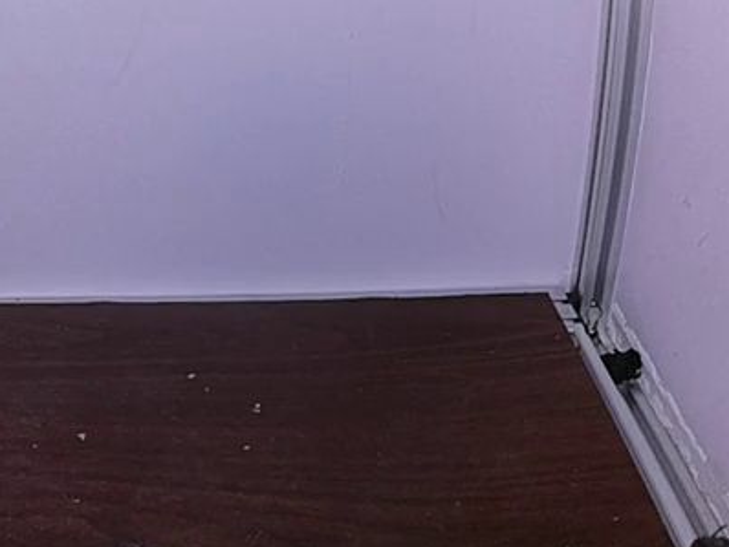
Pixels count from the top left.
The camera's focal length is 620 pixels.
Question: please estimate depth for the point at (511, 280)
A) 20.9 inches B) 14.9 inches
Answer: A

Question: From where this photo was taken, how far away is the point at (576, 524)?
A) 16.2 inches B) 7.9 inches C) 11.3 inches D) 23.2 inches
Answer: C

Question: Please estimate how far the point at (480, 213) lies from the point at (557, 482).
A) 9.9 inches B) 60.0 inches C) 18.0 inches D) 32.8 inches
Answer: A

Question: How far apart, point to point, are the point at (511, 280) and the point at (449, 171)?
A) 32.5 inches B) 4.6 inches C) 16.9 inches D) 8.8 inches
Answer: B

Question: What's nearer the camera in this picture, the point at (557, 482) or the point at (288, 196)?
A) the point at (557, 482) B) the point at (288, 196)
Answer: A

